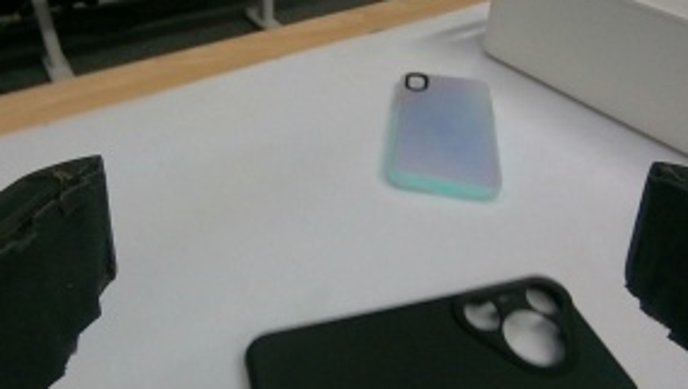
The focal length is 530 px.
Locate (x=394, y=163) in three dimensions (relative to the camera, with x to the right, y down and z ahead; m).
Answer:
(0.034, -0.022, 0.359)

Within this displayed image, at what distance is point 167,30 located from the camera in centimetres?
189.1

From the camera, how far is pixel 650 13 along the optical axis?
0.37 meters

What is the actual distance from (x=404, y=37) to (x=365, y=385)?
380 mm

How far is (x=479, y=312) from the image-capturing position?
265mm

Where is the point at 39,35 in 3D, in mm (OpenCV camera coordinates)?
(-1082, -565, 1776)

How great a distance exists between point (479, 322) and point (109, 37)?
6.294 ft

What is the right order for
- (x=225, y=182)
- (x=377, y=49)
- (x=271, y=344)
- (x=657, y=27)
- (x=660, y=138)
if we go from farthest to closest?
(x=377, y=49)
(x=660, y=138)
(x=657, y=27)
(x=225, y=182)
(x=271, y=344)

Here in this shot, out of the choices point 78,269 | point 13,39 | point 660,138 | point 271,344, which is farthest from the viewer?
point 13,39

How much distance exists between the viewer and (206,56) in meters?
0.51

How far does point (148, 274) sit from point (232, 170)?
0.10 metres

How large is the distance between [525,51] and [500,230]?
210mm

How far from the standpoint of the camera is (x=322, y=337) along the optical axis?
9.70 inches

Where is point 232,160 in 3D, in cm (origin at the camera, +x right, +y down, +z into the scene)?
(-7.6, -2.3, 35.5)

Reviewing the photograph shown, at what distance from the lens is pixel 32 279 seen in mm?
63

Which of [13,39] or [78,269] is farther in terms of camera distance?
[13,39]

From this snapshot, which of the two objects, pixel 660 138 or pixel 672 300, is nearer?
pixel 672 300

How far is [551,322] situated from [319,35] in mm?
400

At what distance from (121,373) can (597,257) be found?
261mm

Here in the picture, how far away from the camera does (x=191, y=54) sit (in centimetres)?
50.9

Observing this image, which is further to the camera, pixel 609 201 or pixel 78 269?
pixel 609 201

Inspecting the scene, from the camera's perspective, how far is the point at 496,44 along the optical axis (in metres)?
0.48

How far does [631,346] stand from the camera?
26.8 cm
